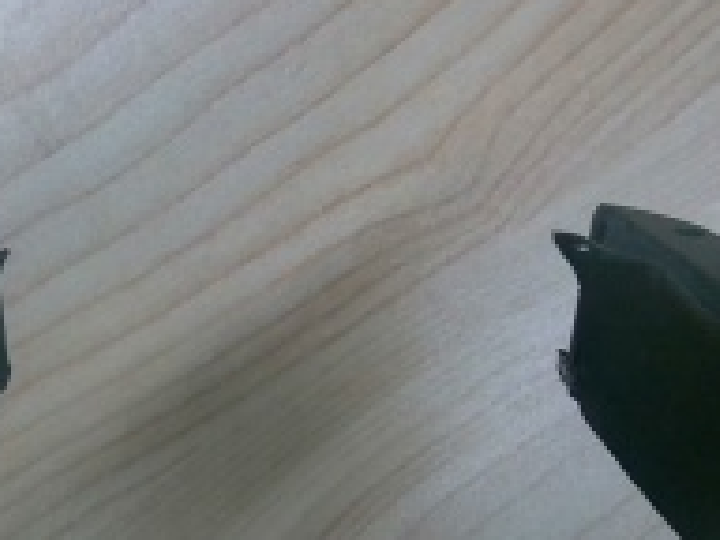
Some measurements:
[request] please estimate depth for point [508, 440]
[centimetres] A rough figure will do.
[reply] 14
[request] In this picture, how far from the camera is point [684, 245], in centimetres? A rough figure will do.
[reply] 10
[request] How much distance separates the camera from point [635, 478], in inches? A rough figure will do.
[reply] 4
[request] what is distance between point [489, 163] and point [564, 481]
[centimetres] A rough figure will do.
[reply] 6
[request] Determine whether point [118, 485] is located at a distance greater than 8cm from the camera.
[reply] yes
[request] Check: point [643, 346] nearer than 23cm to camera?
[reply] yes
